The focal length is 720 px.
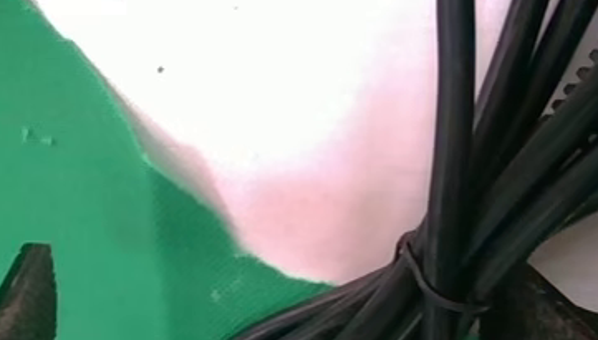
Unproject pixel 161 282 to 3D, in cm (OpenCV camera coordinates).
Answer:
(-4.0, 3.3, 20.3)

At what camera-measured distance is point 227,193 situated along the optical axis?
0.19m

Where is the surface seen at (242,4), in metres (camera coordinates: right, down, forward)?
(-0.014, -0.038, 0.172)

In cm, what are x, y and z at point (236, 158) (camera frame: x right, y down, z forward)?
(-1.7, -0.3, 18.4)

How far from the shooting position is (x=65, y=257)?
214mm

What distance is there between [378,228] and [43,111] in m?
0.10

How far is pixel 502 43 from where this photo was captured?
139 mm

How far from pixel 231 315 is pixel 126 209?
0.04m

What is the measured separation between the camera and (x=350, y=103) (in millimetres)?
169

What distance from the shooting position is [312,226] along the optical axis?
18.1 centimetres

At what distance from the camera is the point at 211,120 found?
183 millimetres

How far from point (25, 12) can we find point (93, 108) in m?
0.03

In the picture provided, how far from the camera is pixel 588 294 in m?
0.16

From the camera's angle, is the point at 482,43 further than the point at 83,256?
No

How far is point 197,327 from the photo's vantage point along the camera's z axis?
20.3cm

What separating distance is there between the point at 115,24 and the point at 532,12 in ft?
0.34

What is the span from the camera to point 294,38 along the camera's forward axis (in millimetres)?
170

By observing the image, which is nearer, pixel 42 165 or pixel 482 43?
pixel 482 43

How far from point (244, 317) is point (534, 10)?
10.7 centimetres
